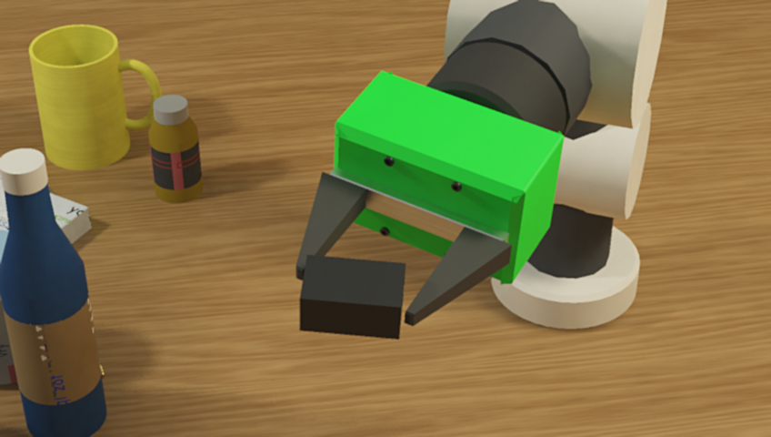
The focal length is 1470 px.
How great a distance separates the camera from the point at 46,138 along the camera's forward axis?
4.493ft

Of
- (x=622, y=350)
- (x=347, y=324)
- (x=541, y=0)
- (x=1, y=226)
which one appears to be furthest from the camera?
(x=1, y=226)

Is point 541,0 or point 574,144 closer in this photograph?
point 541,0

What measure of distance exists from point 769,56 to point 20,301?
875mm

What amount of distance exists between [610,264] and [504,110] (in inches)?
20.94

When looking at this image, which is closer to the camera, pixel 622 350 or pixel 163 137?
pixel 622 350

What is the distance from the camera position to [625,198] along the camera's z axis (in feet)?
3.63

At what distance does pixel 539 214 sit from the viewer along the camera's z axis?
68.4 centimetres

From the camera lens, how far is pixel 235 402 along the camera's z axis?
1.12 m

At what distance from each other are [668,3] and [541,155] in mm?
1026

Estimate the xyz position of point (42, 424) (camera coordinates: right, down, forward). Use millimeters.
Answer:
(-251, 150, 1072)

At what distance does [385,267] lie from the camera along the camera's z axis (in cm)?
63.4

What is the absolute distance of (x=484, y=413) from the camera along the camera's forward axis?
1.11 metres

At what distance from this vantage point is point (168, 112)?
1279 millimetres

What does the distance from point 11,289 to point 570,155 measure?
420 millimetres

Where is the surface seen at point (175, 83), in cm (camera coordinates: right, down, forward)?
(-21.4, -13.8, 149.9)

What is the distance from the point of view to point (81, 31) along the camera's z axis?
1.37m
